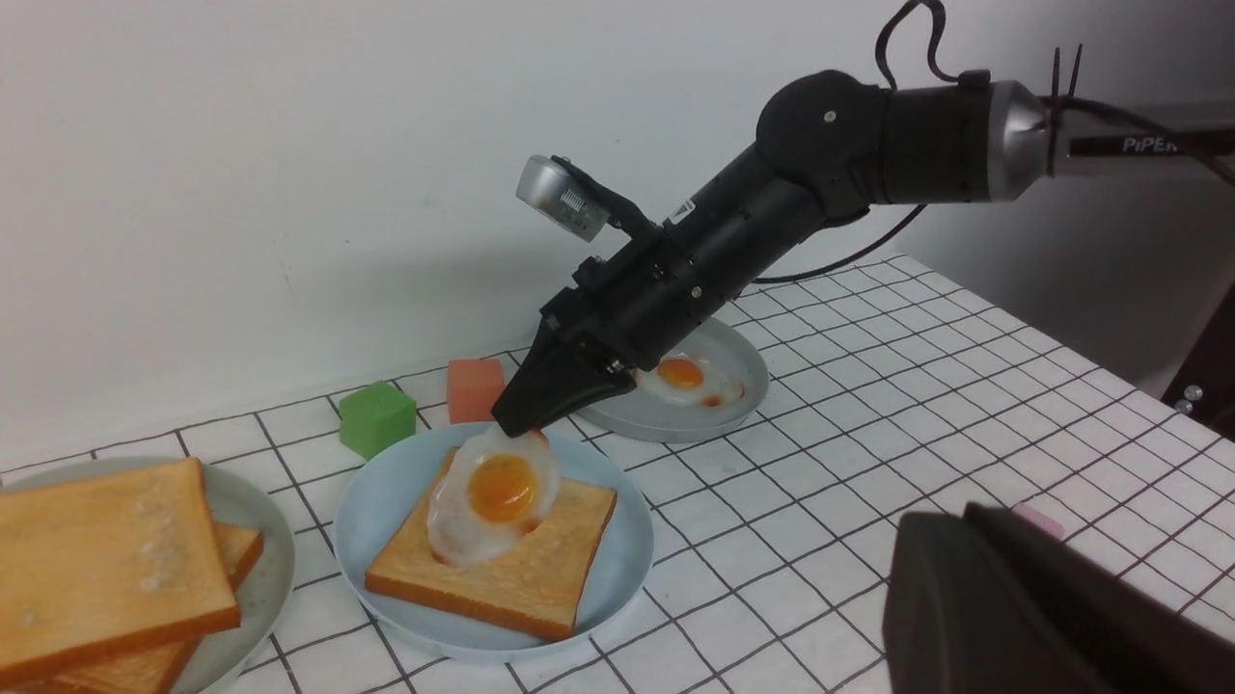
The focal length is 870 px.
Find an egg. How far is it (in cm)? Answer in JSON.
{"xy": [495, 493], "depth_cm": 48.9}
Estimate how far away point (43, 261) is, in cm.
47.5
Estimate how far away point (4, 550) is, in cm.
41.7
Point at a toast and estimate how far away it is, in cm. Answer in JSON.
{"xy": [113, 574], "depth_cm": 41.9}
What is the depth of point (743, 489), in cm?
62.8
